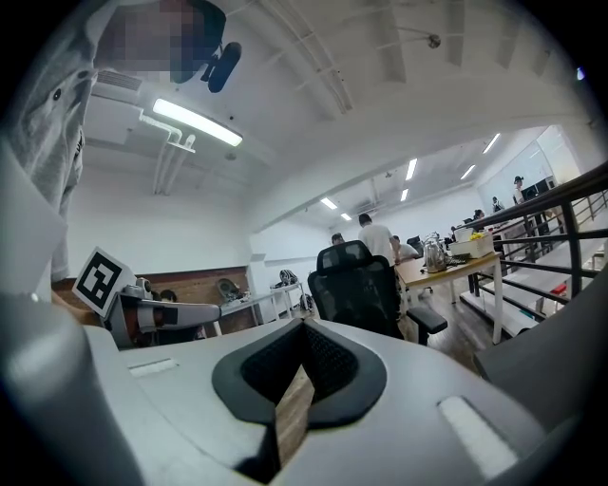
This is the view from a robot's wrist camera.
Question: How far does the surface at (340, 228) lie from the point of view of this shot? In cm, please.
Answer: It's roughly 608.9 centimetres from the lens.

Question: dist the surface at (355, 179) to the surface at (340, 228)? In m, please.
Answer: roughly 4.136 metres

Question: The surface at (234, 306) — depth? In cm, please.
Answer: I'd say 189.8 centimetres.

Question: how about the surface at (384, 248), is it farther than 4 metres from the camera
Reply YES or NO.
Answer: NO.

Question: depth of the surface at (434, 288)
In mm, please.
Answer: It's 2157 millimetres away.

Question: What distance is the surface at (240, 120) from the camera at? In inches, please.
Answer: It's roughly 66.8 inches from the lens.

